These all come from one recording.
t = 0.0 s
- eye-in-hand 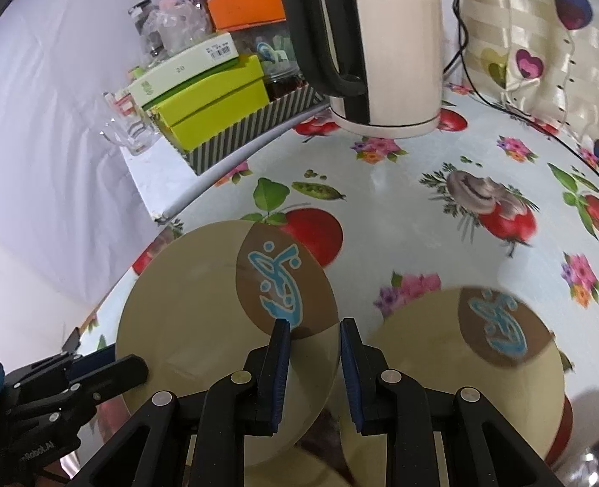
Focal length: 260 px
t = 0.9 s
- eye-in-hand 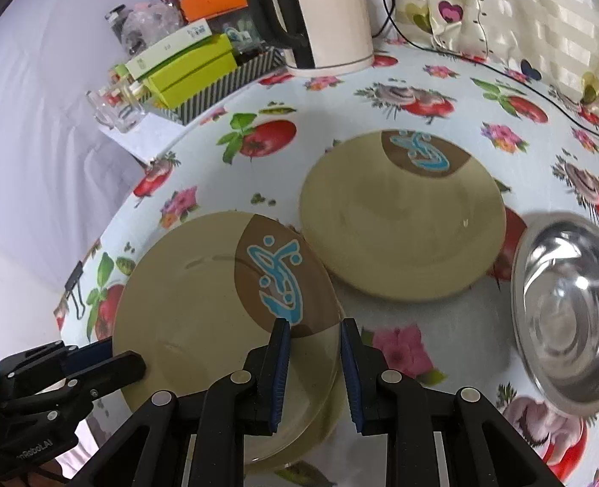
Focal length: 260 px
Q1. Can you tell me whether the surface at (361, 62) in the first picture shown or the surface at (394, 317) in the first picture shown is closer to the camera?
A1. The surface at (394, 317) in the first picture shown.

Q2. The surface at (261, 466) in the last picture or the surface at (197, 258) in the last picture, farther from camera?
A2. The surface at (197, 258) in the last picture.

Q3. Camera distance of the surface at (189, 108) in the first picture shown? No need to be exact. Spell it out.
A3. Eleven inches.

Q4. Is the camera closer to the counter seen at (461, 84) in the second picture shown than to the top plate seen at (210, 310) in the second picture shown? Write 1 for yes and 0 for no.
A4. 0

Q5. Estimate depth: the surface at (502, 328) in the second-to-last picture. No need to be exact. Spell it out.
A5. Five inches.

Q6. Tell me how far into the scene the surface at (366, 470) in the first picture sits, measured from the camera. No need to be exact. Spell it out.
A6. Four inches.

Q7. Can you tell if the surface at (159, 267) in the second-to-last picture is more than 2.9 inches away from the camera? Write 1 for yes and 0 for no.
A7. 1

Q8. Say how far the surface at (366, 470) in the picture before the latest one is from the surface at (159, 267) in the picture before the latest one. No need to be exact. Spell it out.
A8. Seven inches.

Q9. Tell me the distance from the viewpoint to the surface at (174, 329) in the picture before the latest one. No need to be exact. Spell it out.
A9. Six inches.

